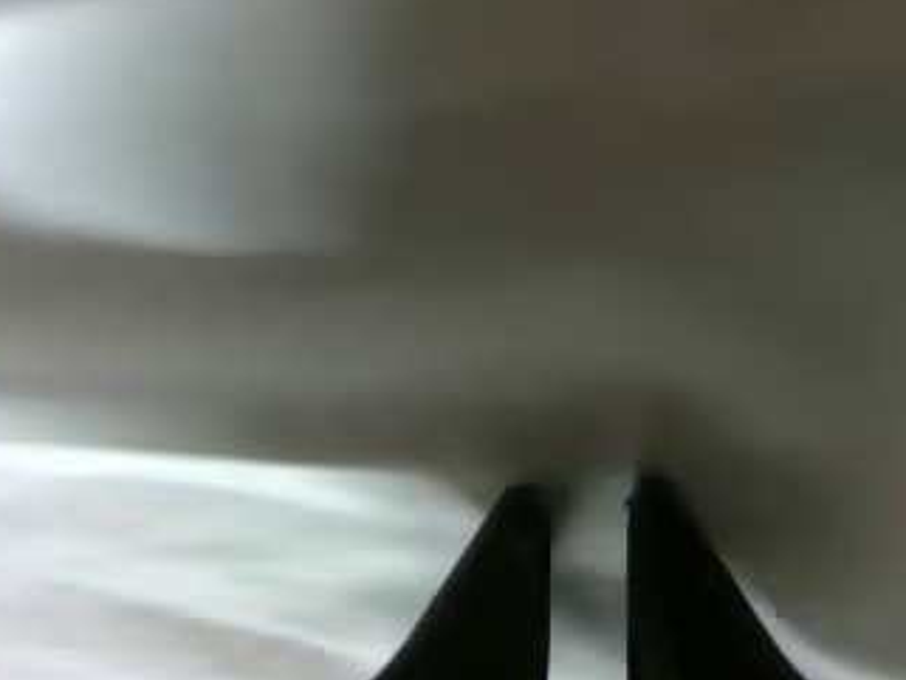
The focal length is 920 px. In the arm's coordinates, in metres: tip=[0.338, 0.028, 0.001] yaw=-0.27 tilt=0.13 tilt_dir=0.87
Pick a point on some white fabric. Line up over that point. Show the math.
White fabric: pixel (134, 105)
Where the gripper would land: (582, 516)
Gap right in the image: about -0.042 m
Gap up in the image: about 0.046 m
Image right, in the arm's axes = (cos(yaw), sin(yaw)) = (cos(-0.27), sin(-0.27)) = (0.964, -0.267)
Image up, in the arm's axes = (-sin(yaw), cos(yaw)) = (0.267, 0.964)
Move = gap right * image right + gap up * image up = -0.042 * (0.964, -0.267) + 0.046 * (0.267, 0.964) = (-0.028, 0.056) m
Goal = tip + move = (0.338, 0.028) + (-0.028, 0.056) = (0.310, 0.084) m
Distance to move = sqrt((-0.028)^2 + 0.056^2) = 0.063 m
Already lined up (within 0.02 m)? 0.063 >= 0.02, so no
